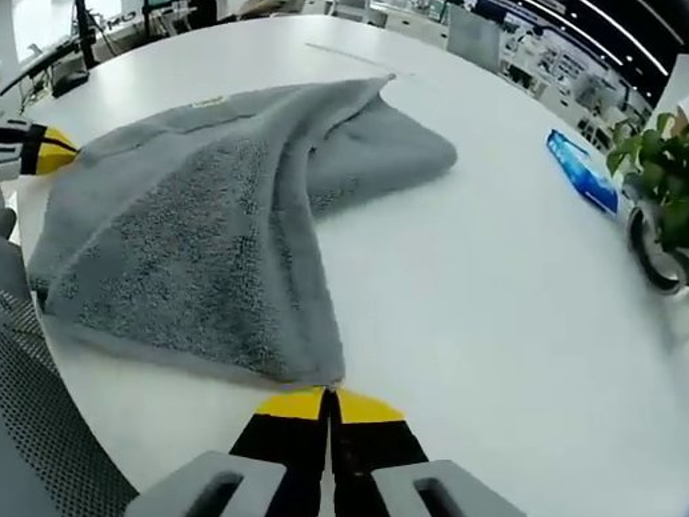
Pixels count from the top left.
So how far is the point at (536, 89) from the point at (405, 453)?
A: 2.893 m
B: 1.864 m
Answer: A
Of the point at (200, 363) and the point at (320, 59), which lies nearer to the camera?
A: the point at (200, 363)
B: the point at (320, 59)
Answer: A
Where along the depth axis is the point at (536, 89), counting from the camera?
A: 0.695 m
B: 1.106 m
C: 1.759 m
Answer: C
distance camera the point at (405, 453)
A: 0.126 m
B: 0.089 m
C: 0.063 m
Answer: C
